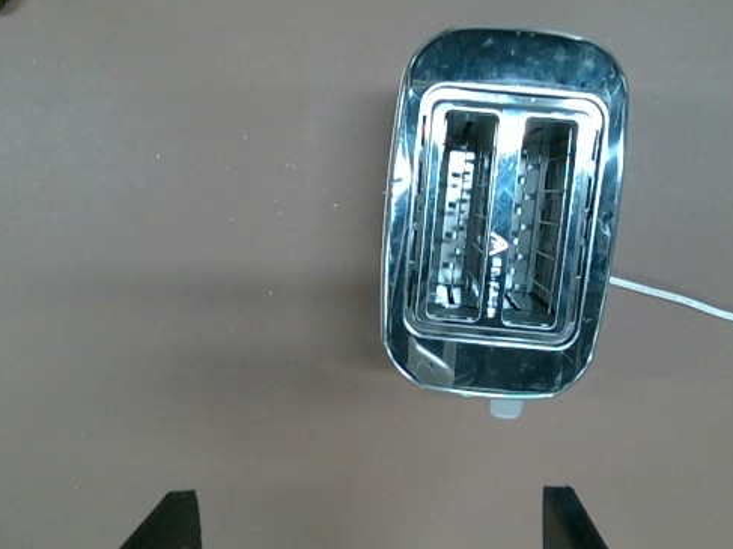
Operator: How much distance separates the camera from the point at column 298, row 128? Tell me briefly.
Robot: Estimated at 0.572 m.
Operator: What is the distance between the point at column 517, row 35 and the point at column 333, row 187, measured point to point? Tell me briefly.
Robot: roughly 0.253 m
Operator: Estimate depth: the point at column 119, row 408. Tell me briefly.
Robot: Approximately 0.629 m.
Operator: depth of the point at column 333, row 187 relative to the point at column 517, row 35, how much more
Tell me briefly.
Robot: By about 0.208 m.
Operator: How far is the point at column 44, row 360 away from the point at column 298, row 128? Tell me briefly.
Robot: About 0.362 m, straight-line.
Operator: Is distance camera to the point at column 44, row 360 smaller than 0.3 m? Return a boolean.
Robot: False
Operator: How much distance lies between the point at column 635, row 339 and the point at column 646, row 480, point to point? Tell me briefly.
Robot: Around 0.151 m.
